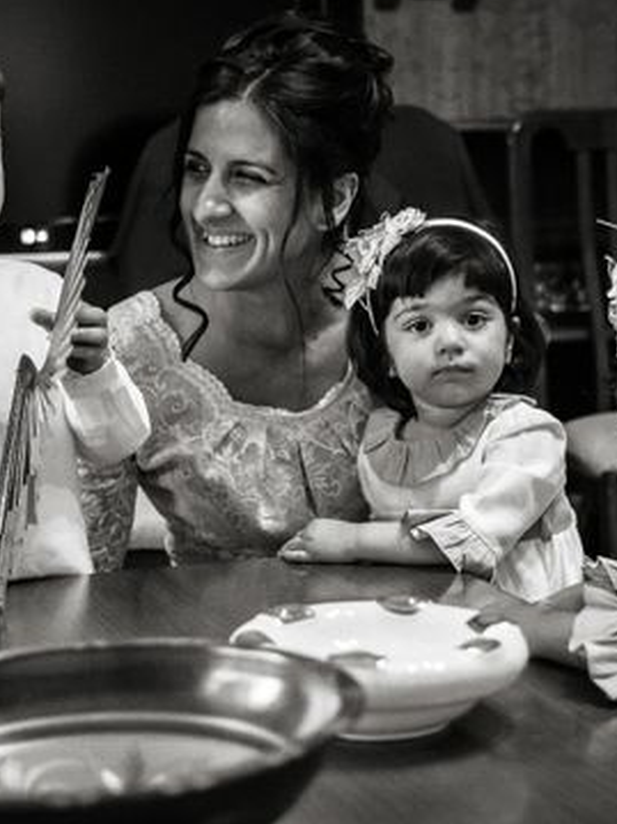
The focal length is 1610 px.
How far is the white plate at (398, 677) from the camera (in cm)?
110.4
